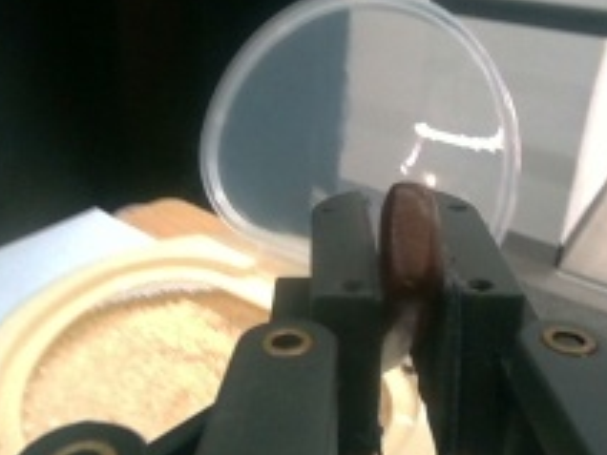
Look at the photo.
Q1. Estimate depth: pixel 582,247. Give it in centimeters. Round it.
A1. Around 202 cm.

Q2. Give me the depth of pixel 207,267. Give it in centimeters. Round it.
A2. It's about 31 cm away.

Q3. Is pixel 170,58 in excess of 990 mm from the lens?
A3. yes

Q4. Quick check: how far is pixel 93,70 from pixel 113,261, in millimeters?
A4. approx 1262 mm

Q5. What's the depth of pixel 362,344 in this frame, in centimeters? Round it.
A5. The camera is 8 cm from pixel 362,344.

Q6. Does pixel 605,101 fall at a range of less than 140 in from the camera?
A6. yes

